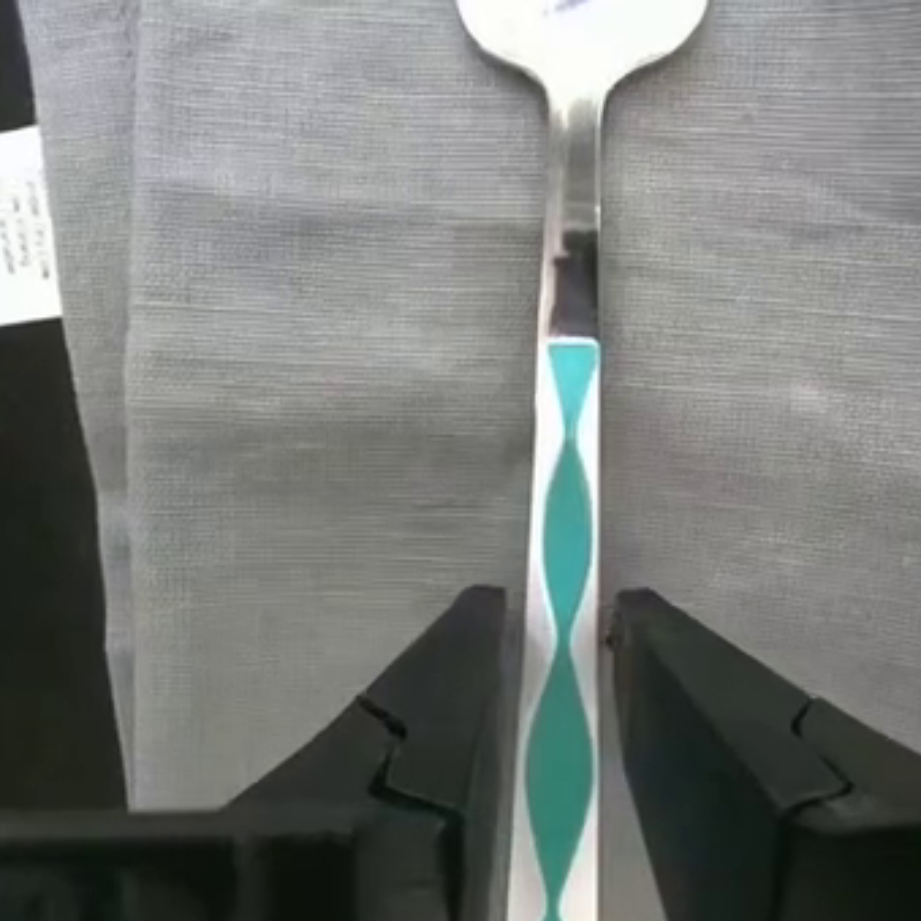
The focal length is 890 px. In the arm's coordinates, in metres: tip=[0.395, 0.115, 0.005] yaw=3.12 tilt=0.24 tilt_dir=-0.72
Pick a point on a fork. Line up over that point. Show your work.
Fork: at (566, 408)
Spot straight below the gripper: (578, 641)
Error right in the image ≈ -0.002 m
Error up in the image ≈ 0.029 m
Image right, in the arm's axes = (cos(yaw), sin(yaw)) = (cos(3.12), sin(3.12)) = (-1.000, 0.022)
Image up, in the arm's axes = (-sin(yaw), cos(yaw)) = (-0.022, -1.000)
Move = error right · image right + error up · image up = -0.002 · (-1.000, 0.022) + 0.029 · (-0.022, -1.000) = (0.001, -0.029) m
Goal = tip + move = (0.395, 0.115) + (0.001, -0.029) = (0.396, 0.086) m
Length of the move = √(0.001² + (-0.029)²) = 0.029 m
Lined up before the move (within 0.02 m)? 0.029 ≥ 0.02, so no
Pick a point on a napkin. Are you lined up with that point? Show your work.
Napkin: at (308, 408)
Spot straight below the gripper: (578, 641)
Error right in the image ≈ -0.034 m
Error up in the image ≈ 0.028 m
Image right, in the arm's axes = (cos(yaw), sin(yaw)) = (cos(3.12), sin(3.12)) = (-1.000, 0.022)
Image up, in the arm's axes = (-sin(yaw), cos(yaw)) = (-0.022, -1.000)
Move = error right · image right + error up · image up = -0.034 · (-1.000, 0.022) + 0.028 · (-0.022, -1.000) = (0.033, -0.029) m
Goal = tip + move = (0.395, 0.115) + (0.033, -0.029) = (0.428, 0.086) m
Length of the move = √(0.033² + (-0.029)²) = 0.044 m
Lined up (within 0.02 m)? 0.044 ≥ 0.02, so no
